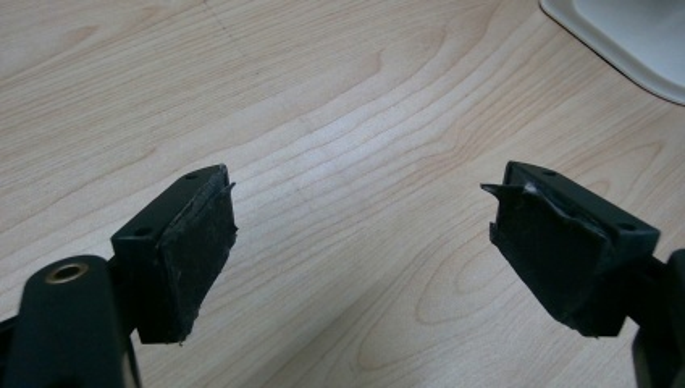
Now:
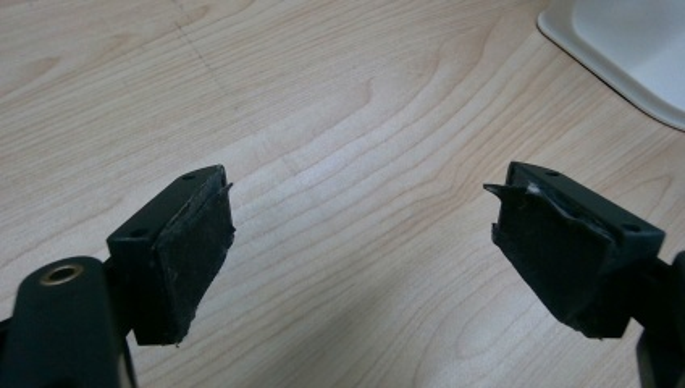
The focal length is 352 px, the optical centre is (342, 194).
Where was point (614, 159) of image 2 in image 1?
[609, 126]
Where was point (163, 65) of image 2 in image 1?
[191, 34]
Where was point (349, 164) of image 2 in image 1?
[361, 124]
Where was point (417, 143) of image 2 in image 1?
[423, 107]
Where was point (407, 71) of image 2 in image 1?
[415, 44]
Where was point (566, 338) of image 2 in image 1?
hidden
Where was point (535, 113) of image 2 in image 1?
[535, 84]
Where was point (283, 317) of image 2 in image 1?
[300, 253]
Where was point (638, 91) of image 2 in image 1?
[634, 65]
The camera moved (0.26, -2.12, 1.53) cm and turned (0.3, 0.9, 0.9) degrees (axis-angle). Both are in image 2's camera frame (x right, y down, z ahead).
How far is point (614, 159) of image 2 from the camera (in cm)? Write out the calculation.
Match in image 1: (609, 126)
Lens distortion: small
With the camera's turn undone = (609, 126) rotated by (-0.3, -0.9, -0.9) degrees = (599, 125)
Parallax in y = 125 - 159 = -34 px
Pixels from centre = 125 - 194 = -69 px
Depth = (focal length · move down - pixels from centre · move ahead) / parallax = (352 · (-2.12) - (-69) · 1.53) / (-34) = (-746.24 - (-105.57)) / (-34) = -640.67 / (-34) = 18.8 cm
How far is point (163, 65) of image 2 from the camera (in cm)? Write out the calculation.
Match in image 1: (191, 34)
Lens distortion: small
With the camera's turn undone = (191, 34) rotated by (-0.3, -0.9, -0.9) degrees = (182, 38)
Parallax in y = 38 - 65 = -27 px
Pixels from centre = 38 - 194 = -156 px
Depth = (focal length · move down - pixels from centre · move ahead) / parallax = (352 · (-2.12) - (-156) · 1.53) / (-27) = (-746.24 - (-238.68)) / (-27) = -507.56 / (-27) = 18.8 cm
